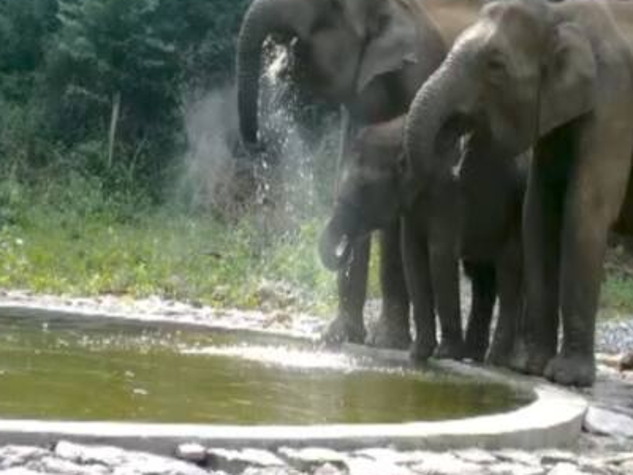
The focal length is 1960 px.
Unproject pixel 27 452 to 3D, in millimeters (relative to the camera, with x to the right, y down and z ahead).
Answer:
(-878, 653, 6045)

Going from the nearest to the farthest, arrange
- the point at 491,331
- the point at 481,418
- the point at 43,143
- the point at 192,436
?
the point at 192,436 → the point at 481,418 → the point at 491,331 → the point at 43,143

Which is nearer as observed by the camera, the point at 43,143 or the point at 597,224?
the point at 597,224

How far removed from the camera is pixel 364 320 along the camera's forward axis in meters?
12.6

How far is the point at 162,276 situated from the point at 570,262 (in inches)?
282

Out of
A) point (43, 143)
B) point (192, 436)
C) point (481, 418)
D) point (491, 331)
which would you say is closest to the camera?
point (192, 436)

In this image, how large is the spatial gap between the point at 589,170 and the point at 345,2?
1912 mm

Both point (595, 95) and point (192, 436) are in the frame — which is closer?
point (192, 436)

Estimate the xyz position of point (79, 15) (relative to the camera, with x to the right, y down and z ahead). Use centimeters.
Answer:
(-357, -336, 2983)

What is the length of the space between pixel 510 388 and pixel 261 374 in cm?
122

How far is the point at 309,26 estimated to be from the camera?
1133cm

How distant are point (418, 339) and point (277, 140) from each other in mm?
3323

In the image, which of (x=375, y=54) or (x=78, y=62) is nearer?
(x=375, y=54)

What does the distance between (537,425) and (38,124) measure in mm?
23421

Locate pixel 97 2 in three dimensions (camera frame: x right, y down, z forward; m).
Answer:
(-3.25, -3.49, 29.30)

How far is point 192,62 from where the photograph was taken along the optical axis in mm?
29752

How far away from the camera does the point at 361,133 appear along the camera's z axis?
11.1m

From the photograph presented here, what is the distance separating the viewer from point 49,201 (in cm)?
2456

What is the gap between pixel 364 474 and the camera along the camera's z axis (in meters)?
6.25

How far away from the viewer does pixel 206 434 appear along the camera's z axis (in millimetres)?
6385

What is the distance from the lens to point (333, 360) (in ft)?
33.9

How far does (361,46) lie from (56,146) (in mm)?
18952

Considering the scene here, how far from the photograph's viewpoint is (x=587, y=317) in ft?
33.5
